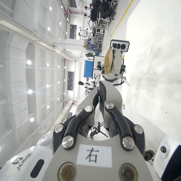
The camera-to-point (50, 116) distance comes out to 5.4 metres.
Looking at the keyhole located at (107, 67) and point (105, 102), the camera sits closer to point (105, 102).
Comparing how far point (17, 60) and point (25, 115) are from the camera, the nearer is point (17, 60).
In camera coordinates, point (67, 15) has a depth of 5.6 metres.
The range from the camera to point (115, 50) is 0.2 metres.
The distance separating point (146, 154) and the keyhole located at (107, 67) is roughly 1.2 metres.
